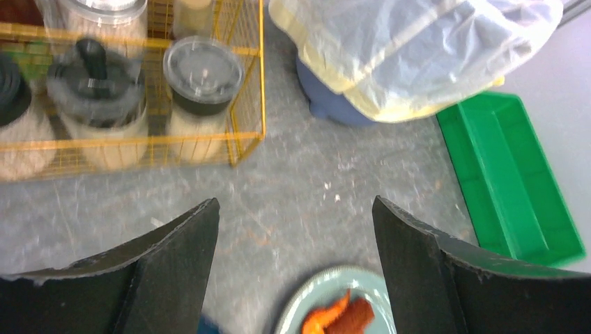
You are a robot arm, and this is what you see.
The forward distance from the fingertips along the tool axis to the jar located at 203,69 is 5.3 inches.
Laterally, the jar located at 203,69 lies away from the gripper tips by 3.0 inches to the left.
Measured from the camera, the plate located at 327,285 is 15.4 inches away.
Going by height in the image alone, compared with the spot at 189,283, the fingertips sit higher.
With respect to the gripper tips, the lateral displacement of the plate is 1.5 inches to the right.
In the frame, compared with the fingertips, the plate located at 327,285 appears lower.
